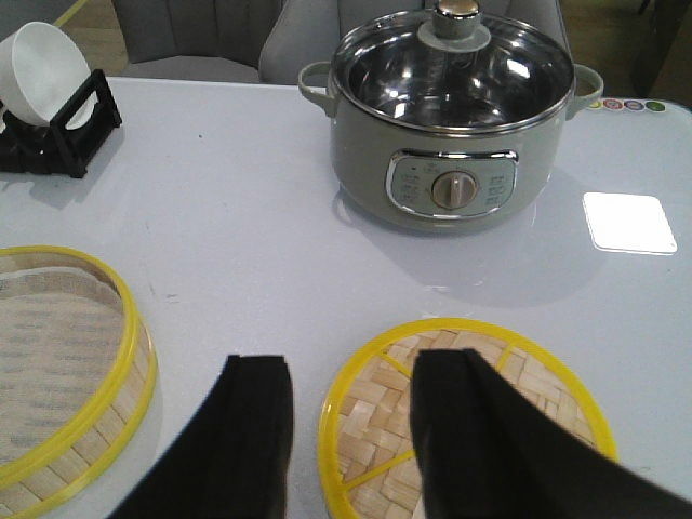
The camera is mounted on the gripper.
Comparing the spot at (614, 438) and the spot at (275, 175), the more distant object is the spot at (275, 175).
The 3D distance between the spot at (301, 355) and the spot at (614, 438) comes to 10.3 in.
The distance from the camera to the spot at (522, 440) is 3.1 in.
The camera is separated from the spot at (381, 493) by 14.5 in.
